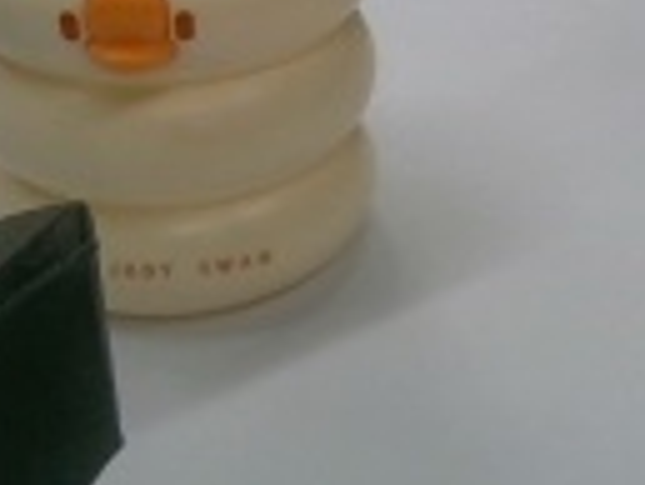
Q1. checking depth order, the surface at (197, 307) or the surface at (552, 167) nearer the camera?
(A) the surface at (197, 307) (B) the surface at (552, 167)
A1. (A) the surface at (197, 307)

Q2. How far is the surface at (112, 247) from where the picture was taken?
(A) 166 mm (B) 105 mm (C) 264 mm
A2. (C) 264 mm

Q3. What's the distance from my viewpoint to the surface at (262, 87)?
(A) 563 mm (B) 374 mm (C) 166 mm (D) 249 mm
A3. (D) 249 mm

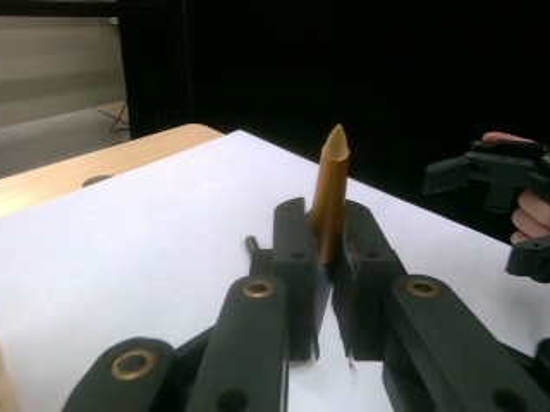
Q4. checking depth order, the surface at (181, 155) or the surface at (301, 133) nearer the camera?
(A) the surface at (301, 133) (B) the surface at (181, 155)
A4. (B) the surface at (181, 155)

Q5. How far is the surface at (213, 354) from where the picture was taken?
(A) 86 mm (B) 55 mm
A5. (B) 55 mm

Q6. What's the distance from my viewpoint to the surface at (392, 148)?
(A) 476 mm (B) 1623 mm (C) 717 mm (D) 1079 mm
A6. (D) 1079 mm

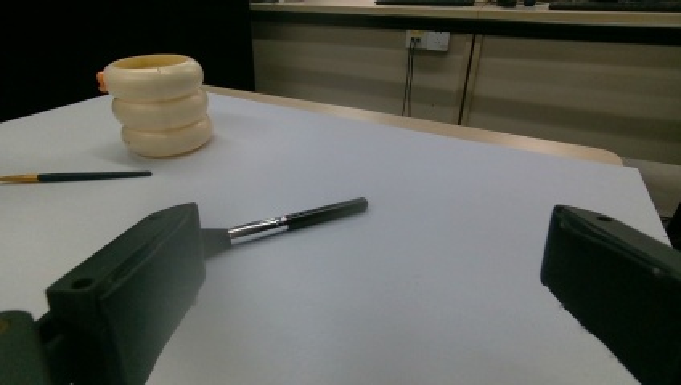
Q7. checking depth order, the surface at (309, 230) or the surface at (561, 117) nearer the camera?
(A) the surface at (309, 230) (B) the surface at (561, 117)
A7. (A) the surface at (309, 230)

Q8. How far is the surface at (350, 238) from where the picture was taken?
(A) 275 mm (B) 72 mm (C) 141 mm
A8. (A) 275 mm

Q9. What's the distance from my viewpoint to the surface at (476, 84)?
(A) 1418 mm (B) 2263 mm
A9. (A) 1418 mm

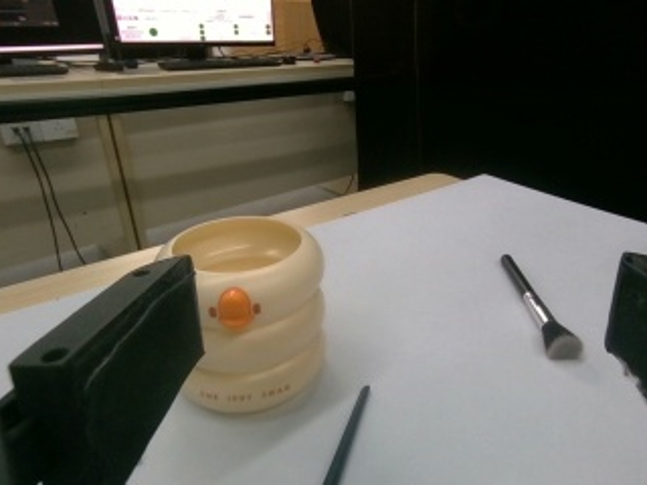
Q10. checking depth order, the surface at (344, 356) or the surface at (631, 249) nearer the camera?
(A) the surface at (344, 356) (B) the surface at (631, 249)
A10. (A) the surface at (344, 356)

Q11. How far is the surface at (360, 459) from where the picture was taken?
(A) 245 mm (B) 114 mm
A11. (A) 245 mm

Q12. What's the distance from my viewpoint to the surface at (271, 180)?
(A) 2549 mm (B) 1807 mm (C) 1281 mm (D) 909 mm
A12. (B) 1807 mm

